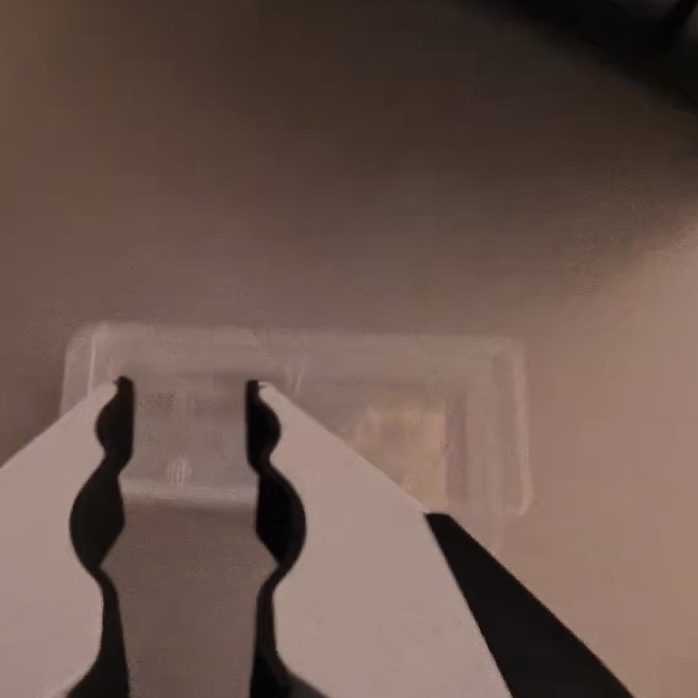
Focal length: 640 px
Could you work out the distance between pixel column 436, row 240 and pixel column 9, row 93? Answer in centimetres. Estimated: 19.8 cm.
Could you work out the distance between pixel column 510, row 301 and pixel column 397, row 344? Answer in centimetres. Estimated: 4.8 cm.
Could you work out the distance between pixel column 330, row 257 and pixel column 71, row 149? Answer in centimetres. Estimated: 12.2 cm.
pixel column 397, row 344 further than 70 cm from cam No.
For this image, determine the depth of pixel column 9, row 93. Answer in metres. Somewhere near 0.280 m.
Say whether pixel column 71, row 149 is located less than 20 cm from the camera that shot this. No.
